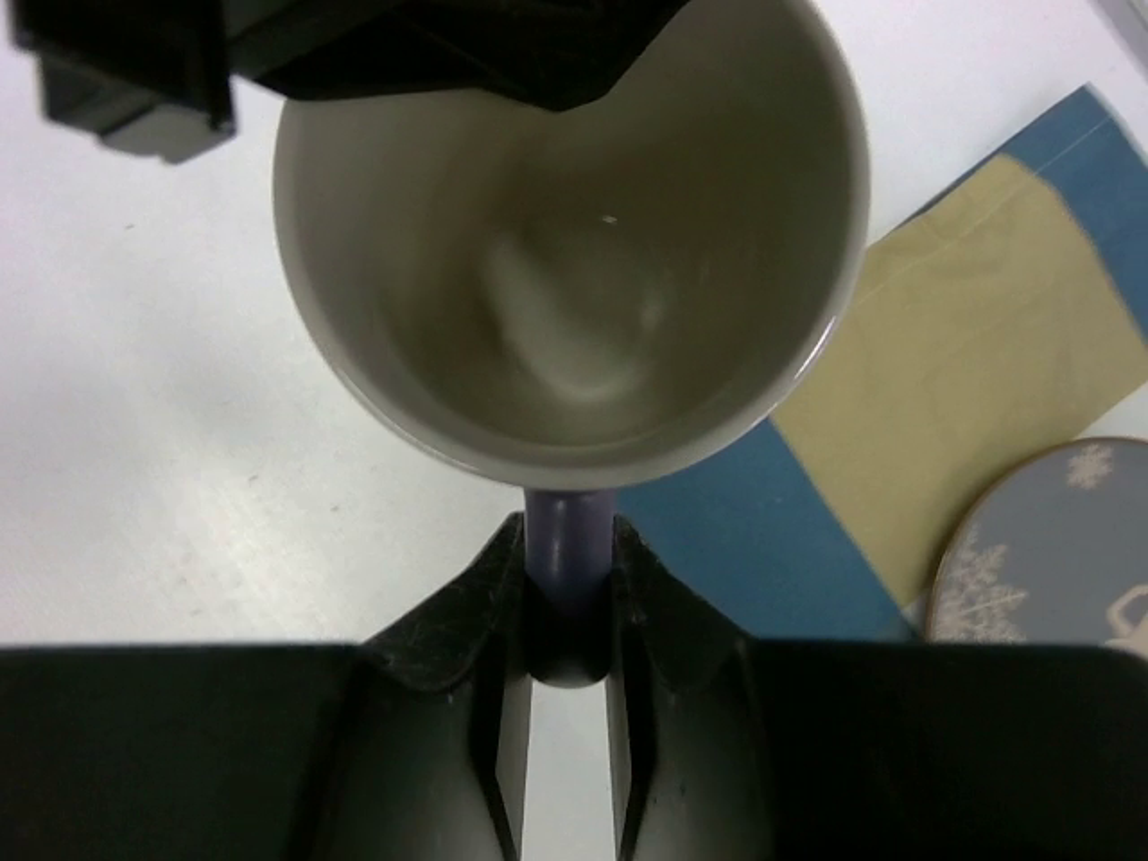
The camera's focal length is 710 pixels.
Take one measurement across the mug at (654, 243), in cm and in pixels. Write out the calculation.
Actual size ≈ 7.8 cm
Endpoints: (309, 331), (867, 190)
Apparent size = √((867 - 309)² + (331 - 190)²) = 576 px
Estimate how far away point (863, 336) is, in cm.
35.7
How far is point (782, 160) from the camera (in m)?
0.109
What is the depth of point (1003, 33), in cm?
38.4
